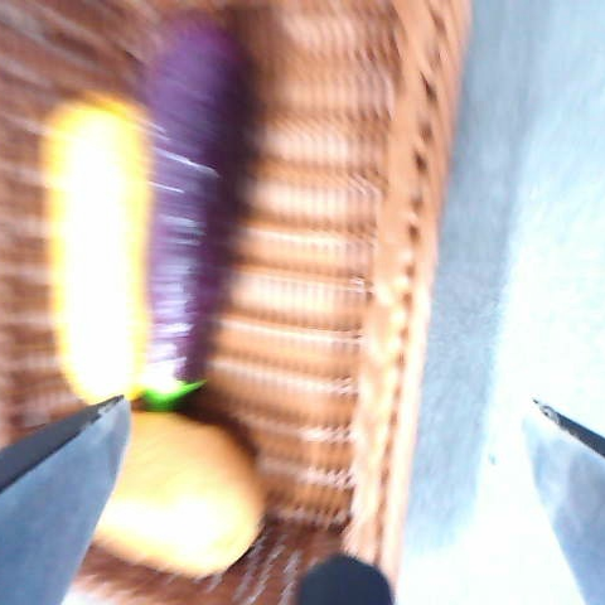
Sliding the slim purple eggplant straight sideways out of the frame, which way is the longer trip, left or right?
right
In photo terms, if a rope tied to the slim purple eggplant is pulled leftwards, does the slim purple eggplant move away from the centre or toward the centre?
away from the centre
